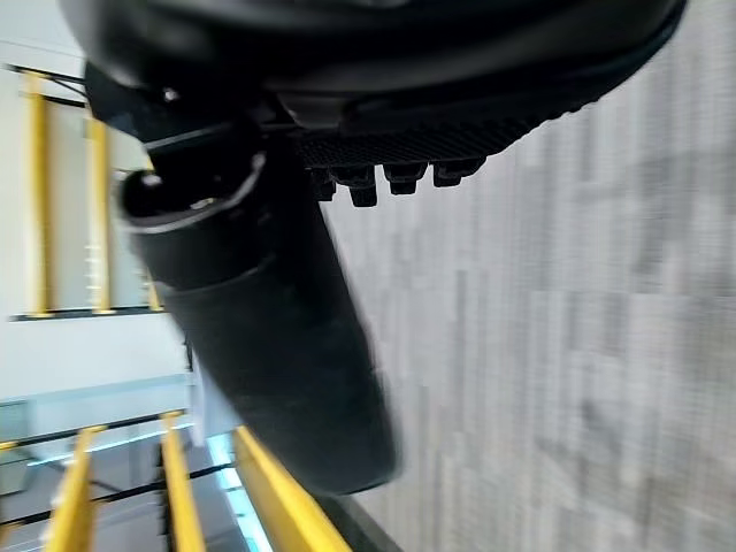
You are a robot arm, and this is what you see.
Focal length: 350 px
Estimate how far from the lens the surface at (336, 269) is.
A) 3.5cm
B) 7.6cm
B
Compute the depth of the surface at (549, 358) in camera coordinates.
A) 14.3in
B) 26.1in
B
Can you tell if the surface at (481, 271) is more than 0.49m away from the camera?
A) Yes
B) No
A
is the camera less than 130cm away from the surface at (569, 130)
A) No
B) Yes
B
